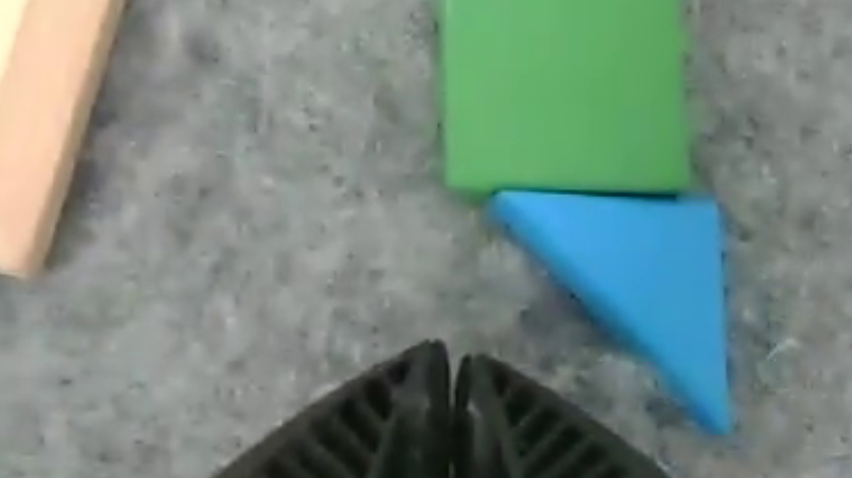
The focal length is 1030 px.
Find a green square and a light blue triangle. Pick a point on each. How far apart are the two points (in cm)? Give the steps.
Green square: at (562, 72), depth ≈ 15.0 cm
Light blue triangle: at (637, 280), depth ≈ 14.9 cm
Offset across the image ≈ 3.2 cm
Depth offset = 15.0 - 14.9 = 0.1 cm
Distance = √(offset across the image² + depth offset²) = √(3.2² + 0.1²) = 3.2 cm
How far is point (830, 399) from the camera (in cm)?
16.6
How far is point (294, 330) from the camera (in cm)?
14.4
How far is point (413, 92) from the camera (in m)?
0.155
